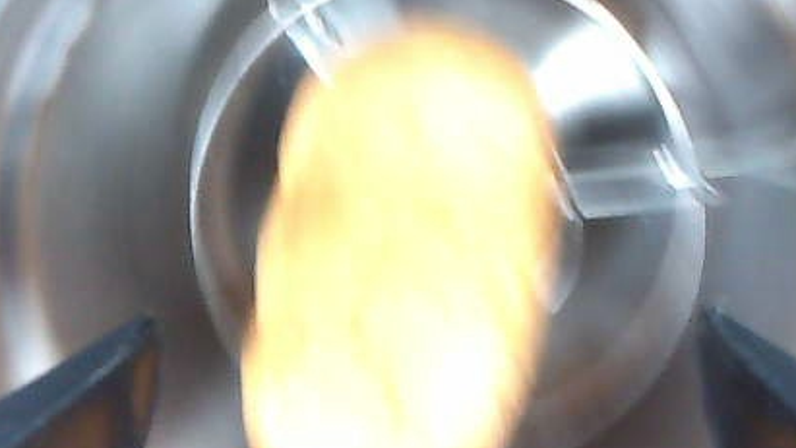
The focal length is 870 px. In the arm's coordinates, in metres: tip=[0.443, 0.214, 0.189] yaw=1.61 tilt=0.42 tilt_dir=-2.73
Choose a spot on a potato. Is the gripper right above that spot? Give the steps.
Potato: pixel (401, 293)
Going straight down, the gripper lands at: (455, 313)
Gap right in the picture ~ -0.009 m
Gap up in the picture ~ 0.003 m
Picture right, in the arm's axes = (cos(yaw), sin(yaw)) = (cos(1.61), sin(1.61)) = (-0.039, 0.999)
Picture up, in the arm's axes = (-sin(yaw), cos(yaw)) = (-0.999, -0.039)
Move = gap right * picture right + gap up * picture up = -0.009 * (-0.039, 0.999) + 0.003 * (-0.999, -0.039) = (-0.003, -0.009) m
Goal = tip + move = (0.443, 0.214) + (-0.003, -0.009) = (0.440, 0.205) m
Length of the move = sqrt((-0.003)**2 + (-0.009)**2) = 0.009 m
Lined up (within 0.02 m)? 0.009 < 0.02, so yes
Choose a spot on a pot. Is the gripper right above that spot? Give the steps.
Pot: pixel (84, 158)
Going straight down, the gripper lands at: (455, 313)
Gap right in the picture ~ -0.071 m
Gap up in the picture ~ 0.025 m
Picture right, in the arm's axes = (cos(yaw), sin(yaw)) = (cos(1.61), sin(1.61)) = (-0.039, 0.999)
Picture up, in the arm's axes = (-sin(yaw), cos(yaw)) = (-0.999, -0.039)
Move = gap right * picture right + gap up * picture up = -0.071 * (-0.039, 0.999) + 0.025 * (-0.999, -0.039) = (-0.022, -0.072) m
Goal = tip + move = (0.443, 0.214) + (-0.022, -0.072) = (0.421, 0.142) m
Length of the move = sqrt((-0.022)**2 + (-0.072)**2) = 0.075 m
Lined up (within 0.02 m)? 0.075 >= 0.02, so no
